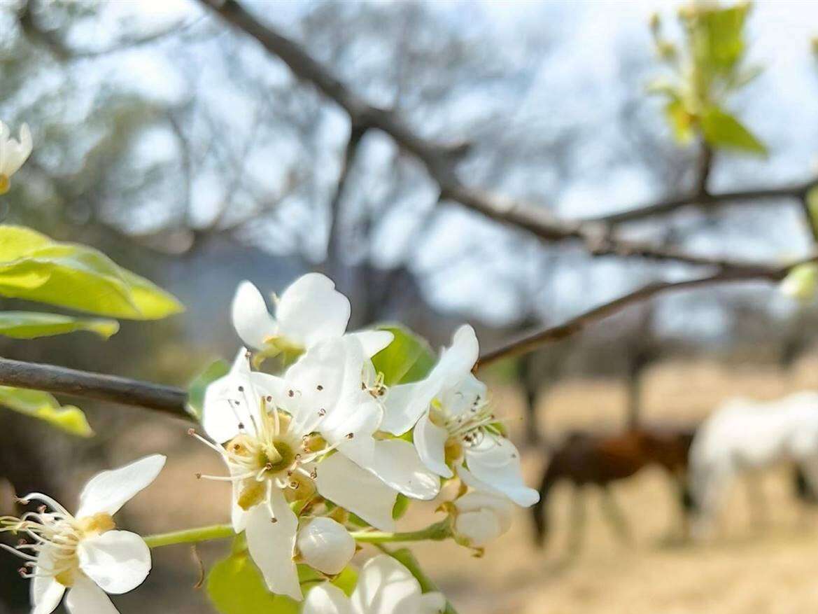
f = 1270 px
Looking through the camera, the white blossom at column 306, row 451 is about 16.5 centimeters away.
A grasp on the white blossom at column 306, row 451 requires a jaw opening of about 2.9 centimeters.
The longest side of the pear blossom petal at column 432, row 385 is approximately 1.7 centimeters.
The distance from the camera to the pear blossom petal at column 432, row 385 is 16.1 centimeters.
